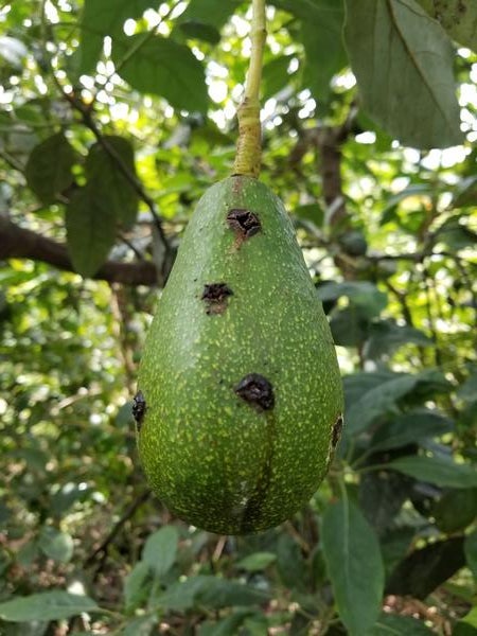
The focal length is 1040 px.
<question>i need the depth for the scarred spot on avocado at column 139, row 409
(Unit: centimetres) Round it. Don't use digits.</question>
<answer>Thirty-nine centimetres</answer>
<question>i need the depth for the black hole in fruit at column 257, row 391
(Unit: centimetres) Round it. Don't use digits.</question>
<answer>Thirty-seven centimetres</answer>
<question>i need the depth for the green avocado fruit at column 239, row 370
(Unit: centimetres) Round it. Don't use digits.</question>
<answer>Thirty-seven centimetres</answer>
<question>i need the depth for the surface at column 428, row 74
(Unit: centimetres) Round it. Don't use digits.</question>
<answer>Forty-seven centimetres</answer>
